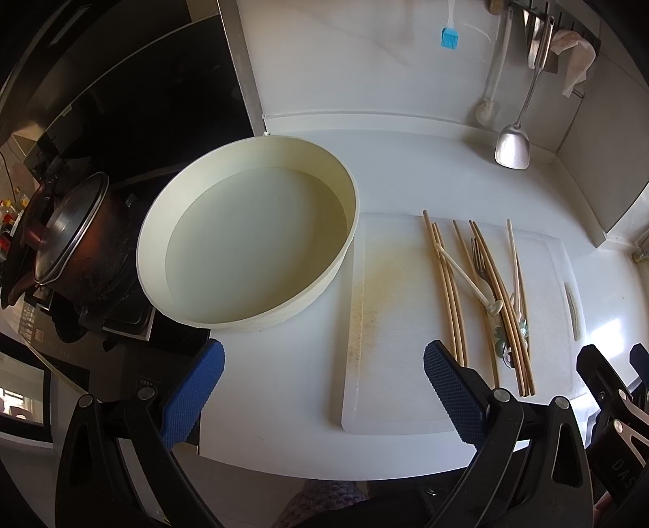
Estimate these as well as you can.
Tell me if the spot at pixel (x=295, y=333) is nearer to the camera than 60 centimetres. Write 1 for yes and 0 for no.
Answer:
1
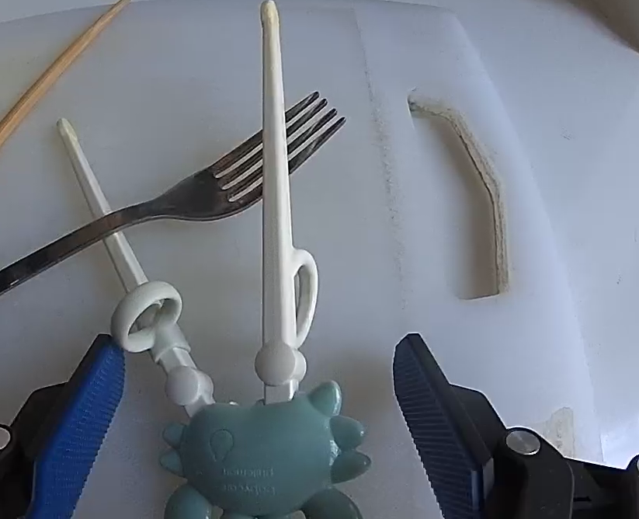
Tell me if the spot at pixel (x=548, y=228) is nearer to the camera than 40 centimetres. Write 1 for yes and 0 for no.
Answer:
1
